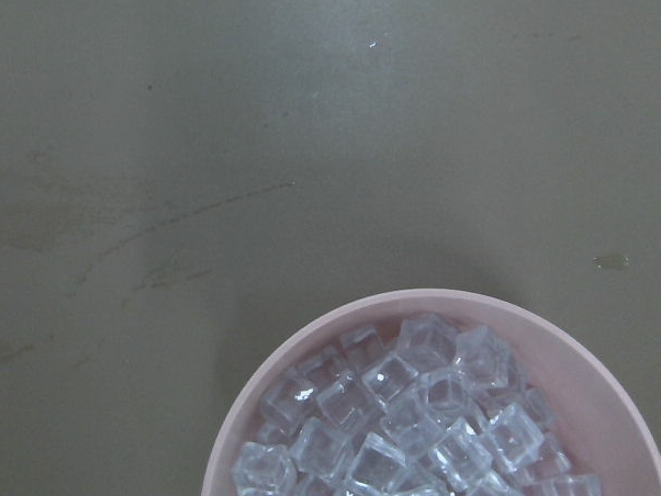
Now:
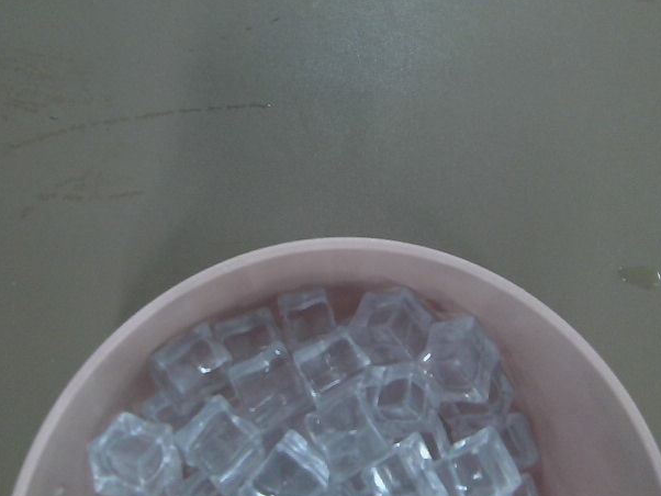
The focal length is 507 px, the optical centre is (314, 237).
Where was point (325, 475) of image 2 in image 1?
[402, 459]
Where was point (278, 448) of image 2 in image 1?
[365, 446]
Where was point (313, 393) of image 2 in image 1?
[382, 403]
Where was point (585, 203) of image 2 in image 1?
[557, 211]
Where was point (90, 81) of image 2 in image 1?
[152, 191]
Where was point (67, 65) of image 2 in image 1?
[131, 182]
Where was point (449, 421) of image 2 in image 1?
[484, 404]
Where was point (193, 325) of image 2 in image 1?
[284, 370]
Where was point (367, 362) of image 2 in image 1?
[416, 373]
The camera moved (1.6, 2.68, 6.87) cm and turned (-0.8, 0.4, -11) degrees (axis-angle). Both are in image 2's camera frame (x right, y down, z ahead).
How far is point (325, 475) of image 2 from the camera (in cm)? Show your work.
Match in image 1: (402, 459)
Lens distortion: small
Without the rotation = (402, 459) rotated by (0.8, -0.4, 11) degrees = (355, 463)
Parallax in x = 355 - 325 = 30 px
Pixels from centre = 355 - 314 = 41 px
Depth = (focal length * move right - pixels from centre * move ahead) / parallax = (507 * 1.6 - 41 * 6.87) / 30 = (811.2 - 281.67) / 30 = 529.53 / 30 = 17.7 cm
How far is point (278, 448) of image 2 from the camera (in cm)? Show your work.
Match in image 1: (365, 446)
Lens distortion: small
Without the rotation = (365, 446) rotated by (0.8, -0.4, 11) degrees = (321, 443)
Parallax in x = 321 - 278 = 43 px
Pixels from centre = 321 - 314 = 7 px
Depth = (focal length * move right - pixels from centre * move ahead) / parallax = (507 * 1.6 - 7 * 6.87) / 43 = (811.2 - 48.09) / 43 = 763.11 / 43 = 17.7 cm
